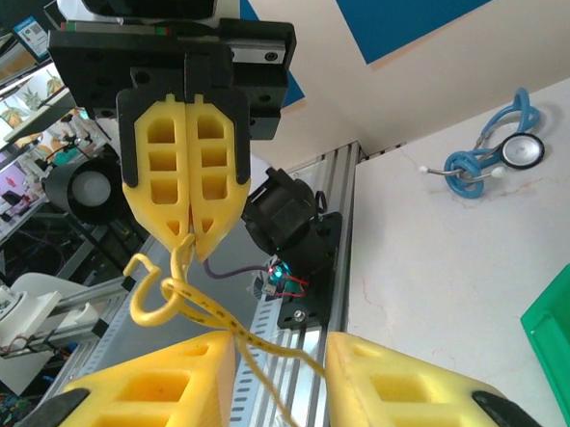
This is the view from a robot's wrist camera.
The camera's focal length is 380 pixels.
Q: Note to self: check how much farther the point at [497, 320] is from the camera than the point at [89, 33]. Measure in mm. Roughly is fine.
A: 193
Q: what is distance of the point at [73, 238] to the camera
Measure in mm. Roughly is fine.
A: 3433
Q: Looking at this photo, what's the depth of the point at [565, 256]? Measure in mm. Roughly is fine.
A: 347
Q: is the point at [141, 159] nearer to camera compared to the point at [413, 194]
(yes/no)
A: yes
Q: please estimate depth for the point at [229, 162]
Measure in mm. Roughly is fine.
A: 152
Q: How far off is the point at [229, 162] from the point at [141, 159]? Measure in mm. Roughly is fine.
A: 34
